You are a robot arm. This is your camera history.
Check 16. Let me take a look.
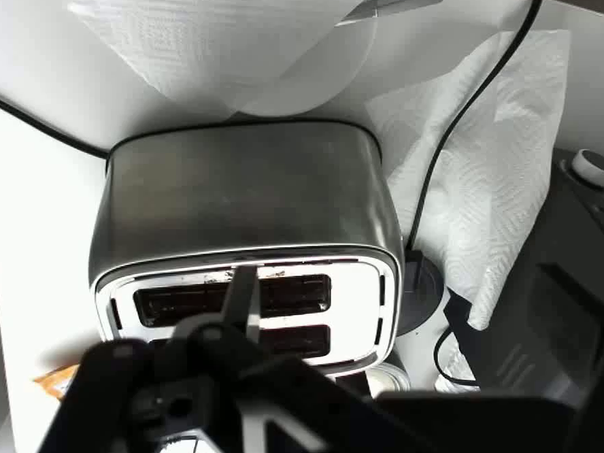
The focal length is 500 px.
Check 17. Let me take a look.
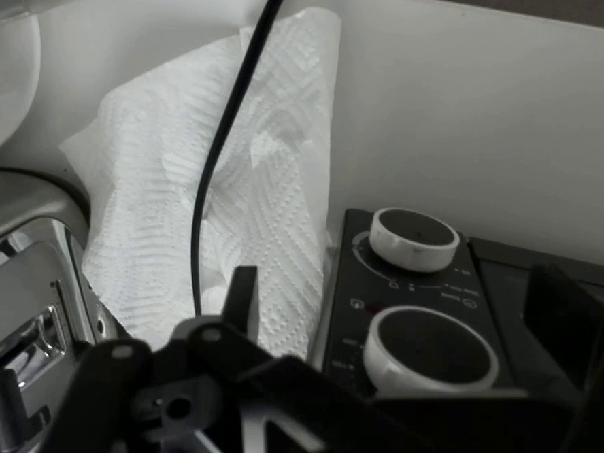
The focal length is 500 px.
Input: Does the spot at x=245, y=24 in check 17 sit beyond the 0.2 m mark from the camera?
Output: yep
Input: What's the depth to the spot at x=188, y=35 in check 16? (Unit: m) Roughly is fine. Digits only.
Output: 0.41
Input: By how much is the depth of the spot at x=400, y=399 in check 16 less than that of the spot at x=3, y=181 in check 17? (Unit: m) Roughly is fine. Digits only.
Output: 0.21
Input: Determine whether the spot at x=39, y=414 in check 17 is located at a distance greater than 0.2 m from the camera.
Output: yep
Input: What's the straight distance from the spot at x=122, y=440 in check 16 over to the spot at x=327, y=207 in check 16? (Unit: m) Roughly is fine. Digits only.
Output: 0.29
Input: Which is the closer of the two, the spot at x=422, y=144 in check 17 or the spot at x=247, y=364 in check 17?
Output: spot at x=247, y=364 in check 17
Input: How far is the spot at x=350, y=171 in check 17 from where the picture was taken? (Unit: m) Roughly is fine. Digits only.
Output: 0.32
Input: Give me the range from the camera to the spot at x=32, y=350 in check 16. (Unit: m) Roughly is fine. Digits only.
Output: 0.61
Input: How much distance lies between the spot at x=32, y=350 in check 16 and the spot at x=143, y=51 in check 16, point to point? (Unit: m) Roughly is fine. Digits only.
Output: 0.41
